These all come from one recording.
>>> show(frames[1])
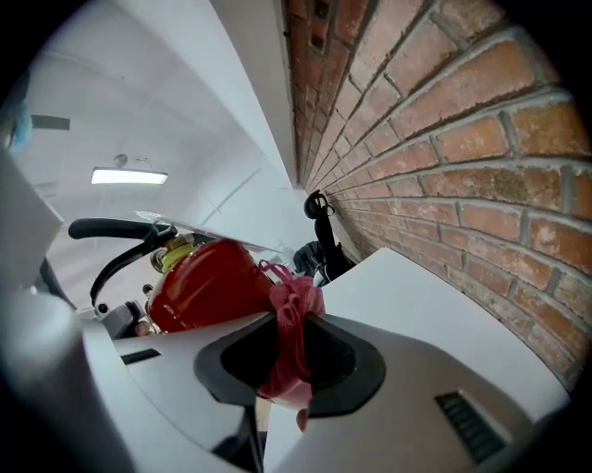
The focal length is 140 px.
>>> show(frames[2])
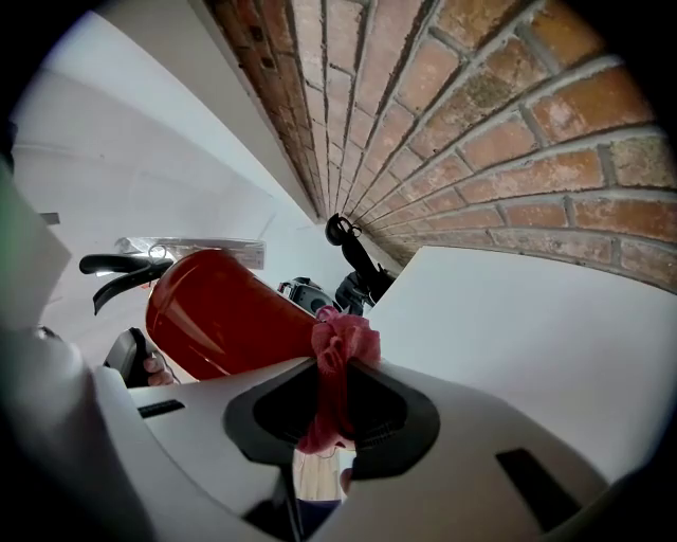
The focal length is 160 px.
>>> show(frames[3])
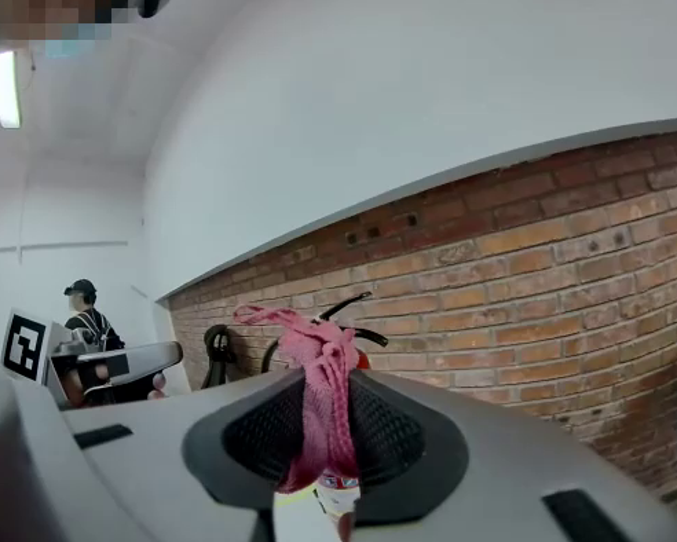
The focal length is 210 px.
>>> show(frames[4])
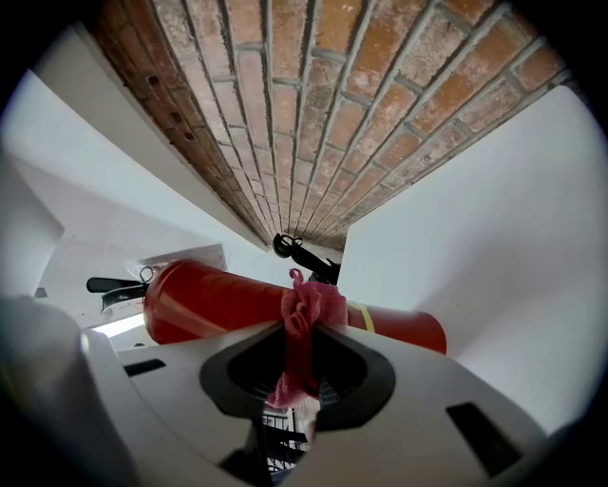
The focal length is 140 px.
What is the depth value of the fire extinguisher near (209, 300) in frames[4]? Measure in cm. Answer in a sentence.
I'd estimate 12 cm.
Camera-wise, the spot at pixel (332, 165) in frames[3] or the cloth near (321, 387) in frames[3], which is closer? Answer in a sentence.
The closer one is the cloth near (321, 387) in frames[3].
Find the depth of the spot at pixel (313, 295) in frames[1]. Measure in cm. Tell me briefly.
Approximately 11 cm.
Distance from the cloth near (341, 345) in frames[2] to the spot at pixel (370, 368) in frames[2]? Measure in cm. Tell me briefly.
Around 3 cm.
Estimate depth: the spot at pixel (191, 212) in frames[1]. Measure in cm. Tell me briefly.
Depth: 246 cm.
